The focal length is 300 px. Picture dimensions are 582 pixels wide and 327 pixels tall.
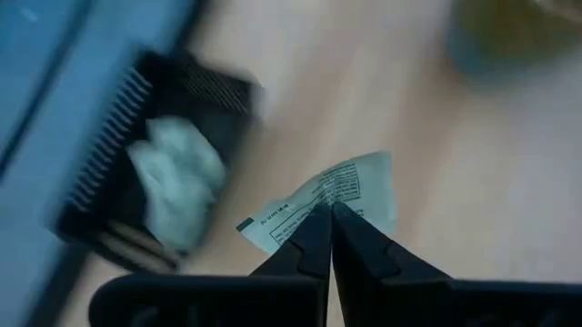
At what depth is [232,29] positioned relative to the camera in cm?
27.7

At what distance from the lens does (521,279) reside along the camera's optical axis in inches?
8.21

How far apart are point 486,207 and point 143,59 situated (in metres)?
0.288

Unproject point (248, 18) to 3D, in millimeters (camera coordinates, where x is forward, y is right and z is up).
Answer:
(277, -43, 140)

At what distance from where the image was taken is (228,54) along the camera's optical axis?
27.3 centimetres

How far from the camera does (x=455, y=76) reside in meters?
0.239

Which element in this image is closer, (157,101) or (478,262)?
(478,262)

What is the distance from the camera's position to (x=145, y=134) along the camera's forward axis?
258mm

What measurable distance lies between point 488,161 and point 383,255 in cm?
20.7

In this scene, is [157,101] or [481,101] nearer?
[481,101]

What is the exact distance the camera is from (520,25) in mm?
239

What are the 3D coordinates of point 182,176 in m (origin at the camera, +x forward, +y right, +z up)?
(0.235, -0.089, -0.008)

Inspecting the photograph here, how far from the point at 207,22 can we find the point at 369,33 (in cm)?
15.3

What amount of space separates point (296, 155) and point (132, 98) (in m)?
0.141

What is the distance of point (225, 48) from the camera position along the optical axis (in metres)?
0.275

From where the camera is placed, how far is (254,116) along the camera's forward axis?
0.253m

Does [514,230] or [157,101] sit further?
[157,101]
